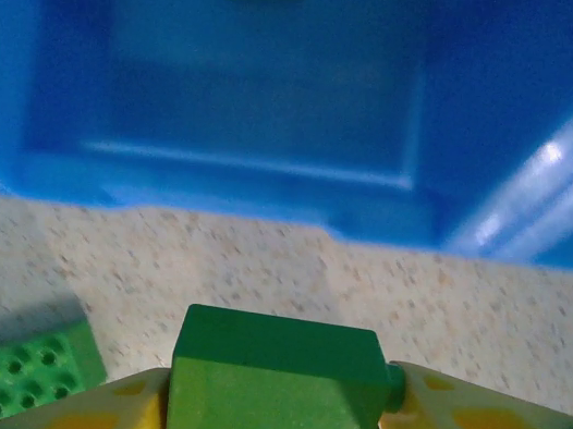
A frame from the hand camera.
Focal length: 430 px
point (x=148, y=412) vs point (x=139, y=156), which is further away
Point (x=139, y=156)
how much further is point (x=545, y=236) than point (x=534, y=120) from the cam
Around 21 millimeters
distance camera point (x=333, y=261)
Around 184 millimeters
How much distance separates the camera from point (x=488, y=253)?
Around 119 millimeters
